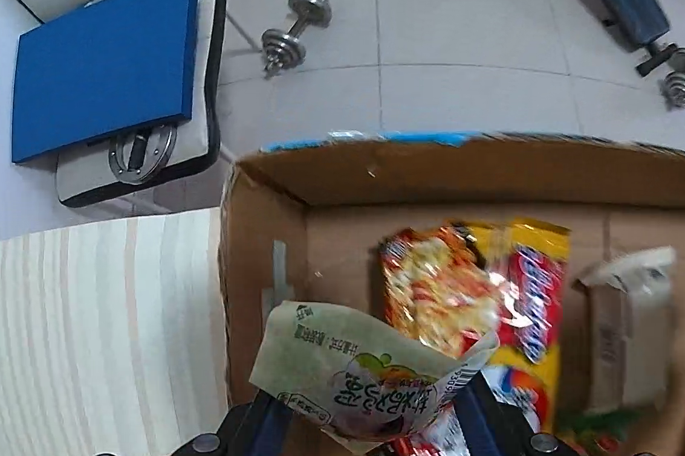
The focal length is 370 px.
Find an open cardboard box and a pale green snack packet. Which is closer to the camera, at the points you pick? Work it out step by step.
Open cardboard box: at (261, 250), depth ≈ 15.7 cm
Pale green snack packet: at (364, 371), depth ≈ 8.5 cm
Depths: 8.5 < 15.7
Closer to the camera: pale green snack packet
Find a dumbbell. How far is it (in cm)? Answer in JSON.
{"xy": [297, 30], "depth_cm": 91.2}
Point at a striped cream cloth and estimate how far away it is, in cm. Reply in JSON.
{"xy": [68, 335], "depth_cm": 25.3}
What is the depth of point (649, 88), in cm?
85.8
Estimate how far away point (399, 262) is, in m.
0.194
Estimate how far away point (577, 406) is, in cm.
21.8
